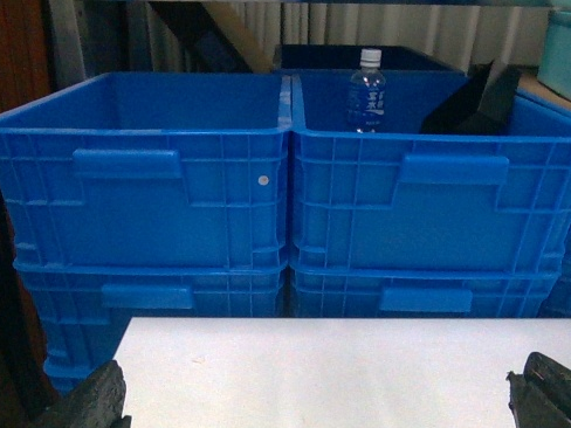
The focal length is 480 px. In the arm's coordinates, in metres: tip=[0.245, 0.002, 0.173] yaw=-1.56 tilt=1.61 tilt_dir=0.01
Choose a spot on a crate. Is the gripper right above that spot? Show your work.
Crate: at (124, 170)
Going straight down, the gripper lands: below the image
Error right in the image ≈ -0.159 m
Error up in the image ≈ 0.372 m
Image right, in the arm's axes = (cos(yaw), sin(yaw)) = (cos(-1.56), sin(-1.56)) = (0.011, -1.000)
Image up, in the arm's axes = (-sin(yaw), cos(yaw)) = (1.000, 0.011)
Move = error right · image right + error up · image up = -0.159 · (0.011, -1.000) + 0.372 · (1.000, 0.011) = (0.370, 0.163) m
Goal = tip + move = (0.245, 0.002) + (0.370, 0.163) = (0.615, 0.165) m
Length of the move = √(0.370² + 0.163²) = 0.404 m
Lined up (within 0.02 m)? 0.404 ≥ 0.02, so no
